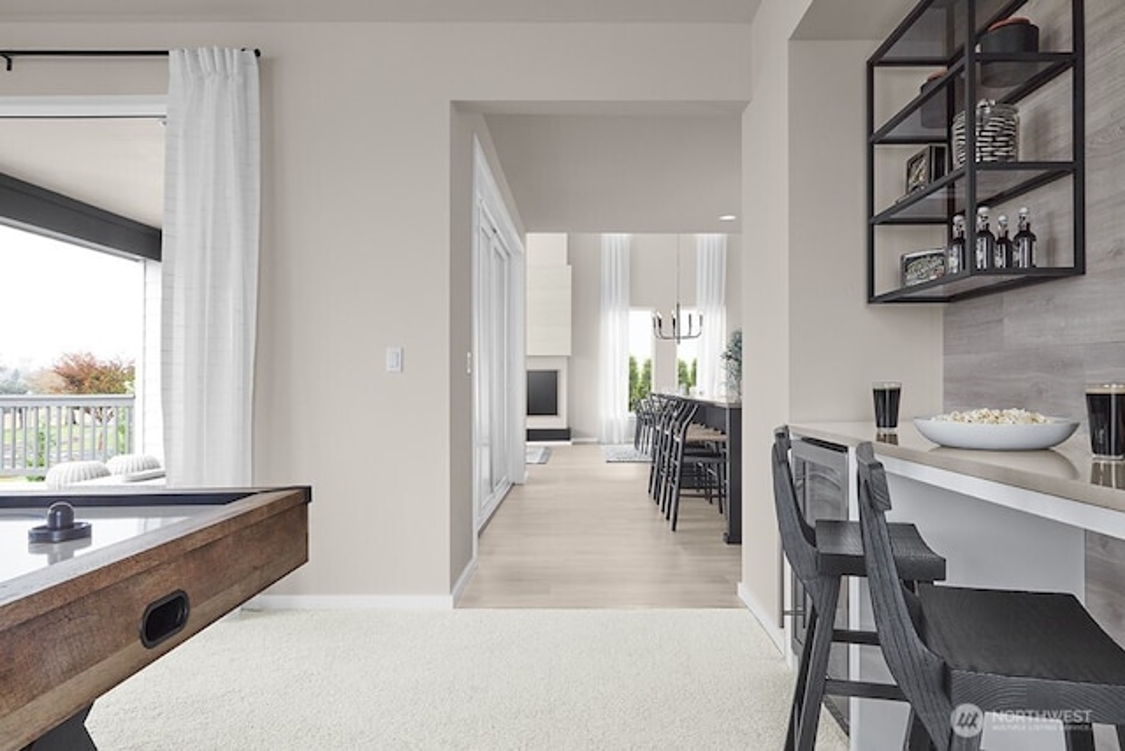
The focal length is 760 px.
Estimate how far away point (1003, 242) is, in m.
2.13
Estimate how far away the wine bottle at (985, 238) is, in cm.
213.5
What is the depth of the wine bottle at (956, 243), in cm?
229.7
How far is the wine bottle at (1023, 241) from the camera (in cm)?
210.4
